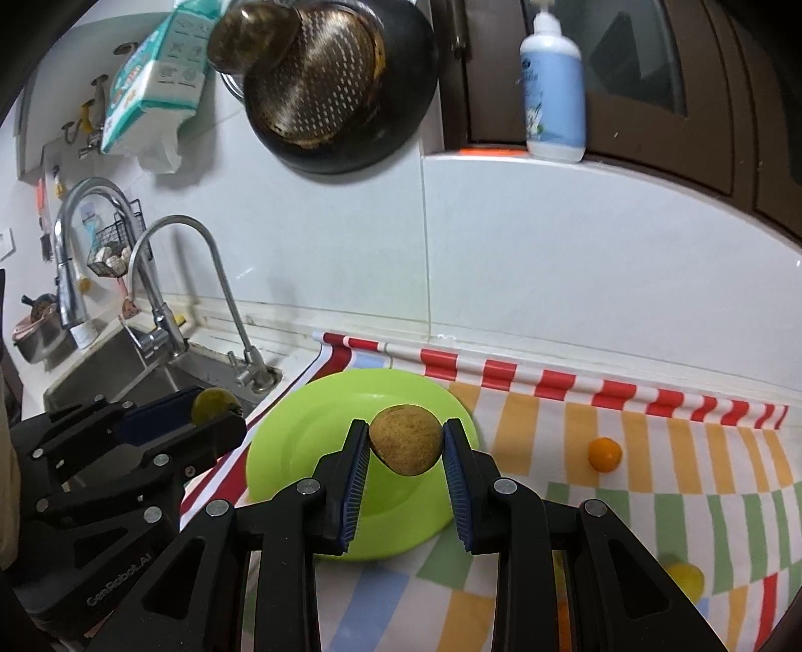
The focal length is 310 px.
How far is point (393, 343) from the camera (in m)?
0.369
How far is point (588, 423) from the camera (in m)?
0.286
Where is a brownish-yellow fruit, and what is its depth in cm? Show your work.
Location: (405, 433)
Opposite edges: (406, 404), (406, 475)
Apparent size = 475 − 404 = 71 px
Real size ≈ 2.7 cm
Depth = focal length × real size / apparent size = 310 × 2.7 / 71 = 11.8 cm
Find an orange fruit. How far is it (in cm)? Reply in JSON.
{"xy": [605, 454], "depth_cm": 22.7}
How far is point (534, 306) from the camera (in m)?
0.299
